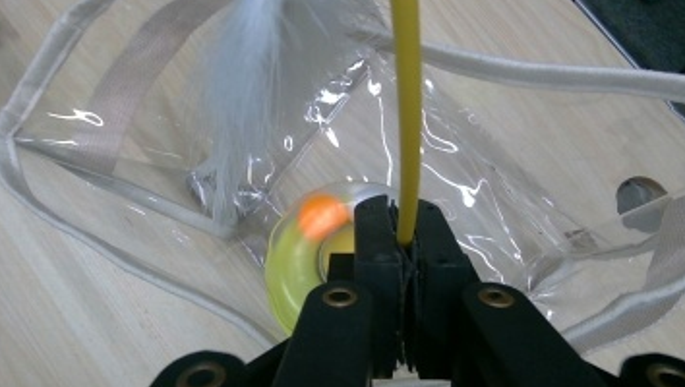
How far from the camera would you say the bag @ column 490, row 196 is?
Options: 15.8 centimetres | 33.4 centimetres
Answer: 33.4 centimetres
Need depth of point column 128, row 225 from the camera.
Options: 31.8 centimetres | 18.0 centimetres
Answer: 31.8 centimetres
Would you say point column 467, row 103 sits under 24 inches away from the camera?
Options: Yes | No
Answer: Yes
